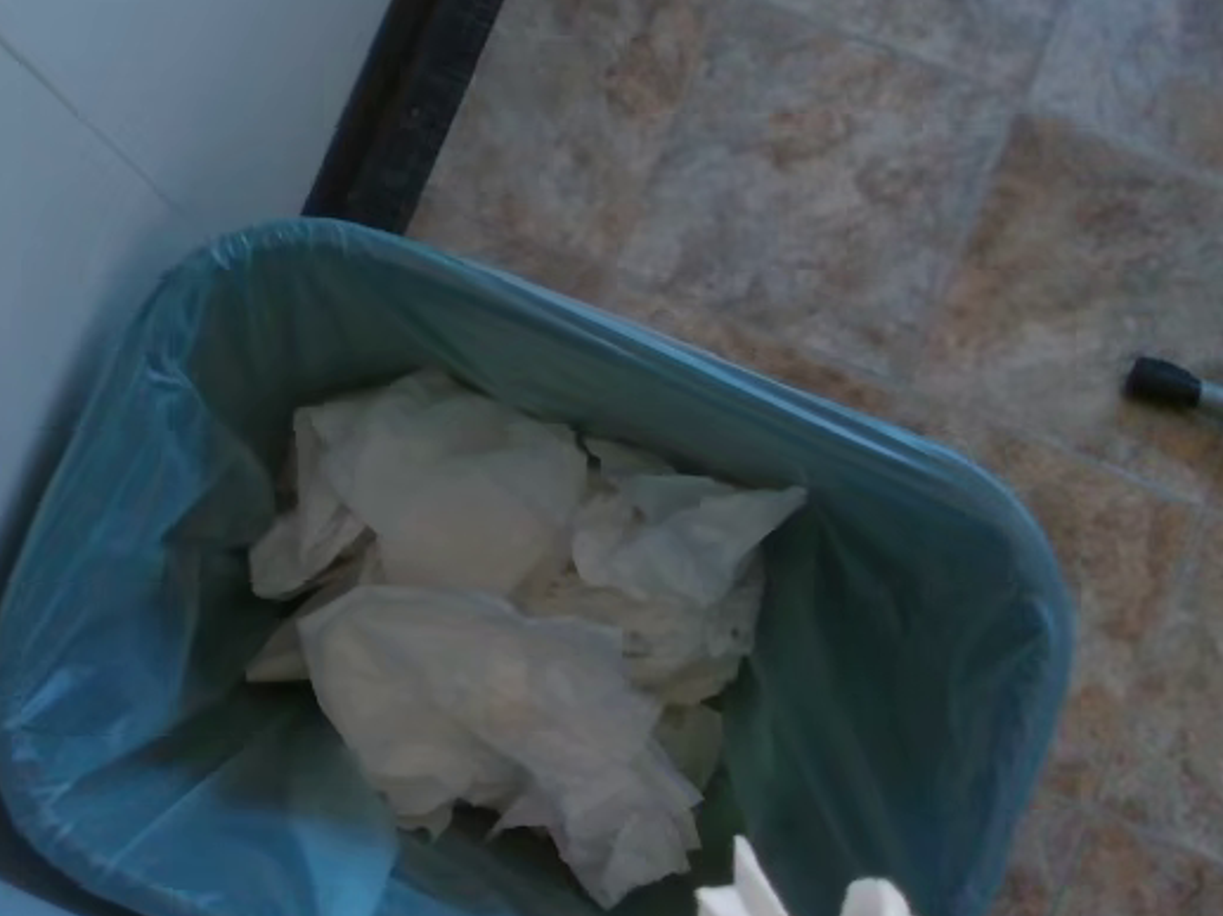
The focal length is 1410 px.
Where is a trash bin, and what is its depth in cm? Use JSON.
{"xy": [199, 796], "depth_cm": 69.4}
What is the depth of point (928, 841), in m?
0.656
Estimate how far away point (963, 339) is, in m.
1.182
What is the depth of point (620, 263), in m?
1.187
